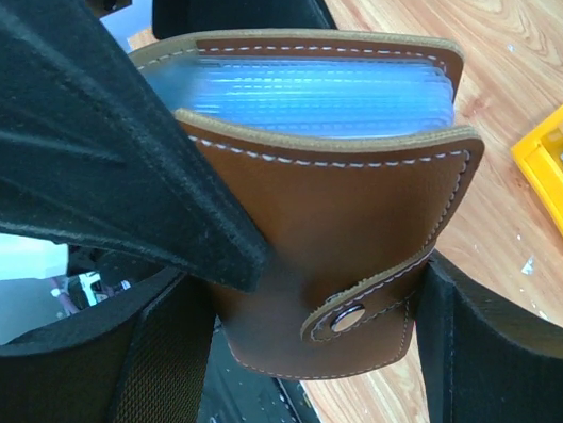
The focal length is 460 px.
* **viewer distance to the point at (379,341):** 12.7 cm
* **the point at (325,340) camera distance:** 11.9 cm
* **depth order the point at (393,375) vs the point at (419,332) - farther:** The point at (393,375)
